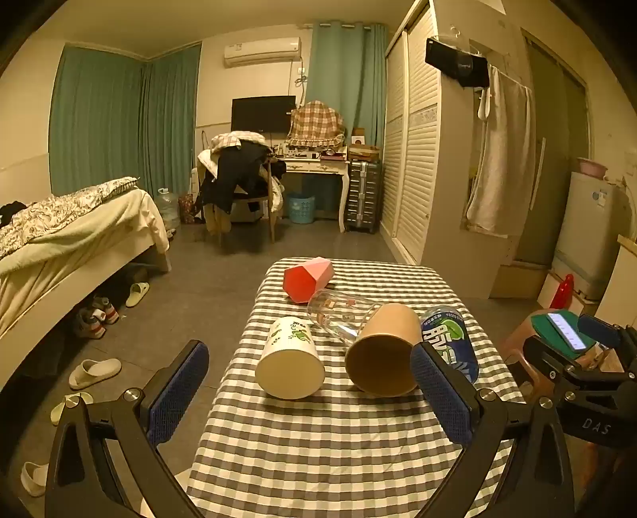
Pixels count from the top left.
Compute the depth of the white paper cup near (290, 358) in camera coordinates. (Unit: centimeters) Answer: Approx. 22.4cm.
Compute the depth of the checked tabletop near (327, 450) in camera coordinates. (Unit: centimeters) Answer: Approx. 18.7cm.
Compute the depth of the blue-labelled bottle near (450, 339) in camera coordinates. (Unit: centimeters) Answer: Approx. 23.6cm.
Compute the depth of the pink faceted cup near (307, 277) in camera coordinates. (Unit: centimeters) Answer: Approx. 39.0cm.
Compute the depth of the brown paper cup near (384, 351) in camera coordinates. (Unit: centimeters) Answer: Approx. 28.6cm.
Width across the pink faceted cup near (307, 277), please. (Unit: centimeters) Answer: Approx. 5.2cm.
